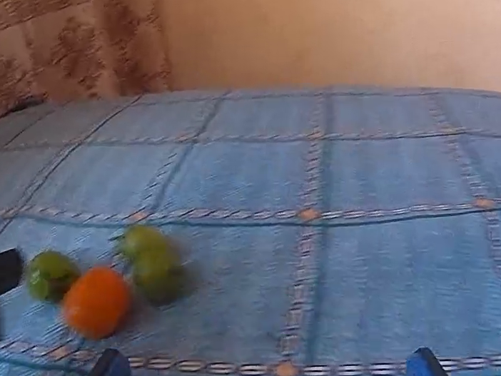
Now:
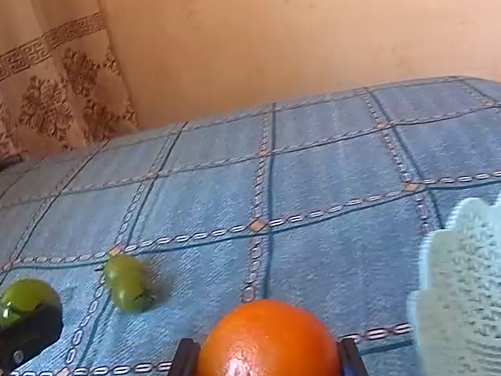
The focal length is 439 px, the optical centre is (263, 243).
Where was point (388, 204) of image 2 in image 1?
[457, 217]
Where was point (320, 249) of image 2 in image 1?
[381, 254]
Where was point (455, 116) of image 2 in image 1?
out of view
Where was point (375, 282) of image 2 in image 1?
[443, 303]
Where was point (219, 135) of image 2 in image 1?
[267, 109]
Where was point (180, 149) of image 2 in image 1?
[223, 116]
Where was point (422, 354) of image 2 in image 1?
out of view
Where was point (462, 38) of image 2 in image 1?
out of view
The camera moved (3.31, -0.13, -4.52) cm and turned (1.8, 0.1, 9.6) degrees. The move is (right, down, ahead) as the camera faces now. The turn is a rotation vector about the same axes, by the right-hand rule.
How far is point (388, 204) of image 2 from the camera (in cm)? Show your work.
Same point in image 1: (457, 217)
Lens distortion: too large to triangulate
Estimated depth ≈ 32.4 cm
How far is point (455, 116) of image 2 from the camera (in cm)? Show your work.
Same point in image 1: out of view, so can't triangulate
Estimated depth ≈ 41.1 cm
